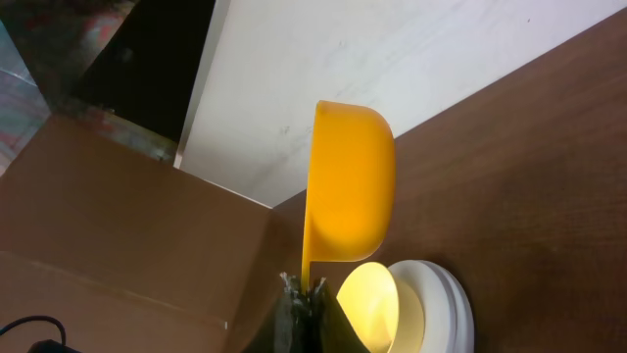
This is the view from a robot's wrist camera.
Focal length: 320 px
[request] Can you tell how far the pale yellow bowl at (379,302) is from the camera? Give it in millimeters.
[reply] The pale yellow bowl at (379,302) sits about 385 millimeters away.
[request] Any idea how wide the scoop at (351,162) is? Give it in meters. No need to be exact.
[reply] About 0.03 meters, judging by the image.
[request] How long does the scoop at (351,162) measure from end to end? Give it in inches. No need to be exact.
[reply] Around 2 inches long.
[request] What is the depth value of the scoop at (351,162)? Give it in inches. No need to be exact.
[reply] The camera is 4 inches from the scoop at (351,162).
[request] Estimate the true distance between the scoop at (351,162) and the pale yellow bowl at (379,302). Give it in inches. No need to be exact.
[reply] Around 13 inches.
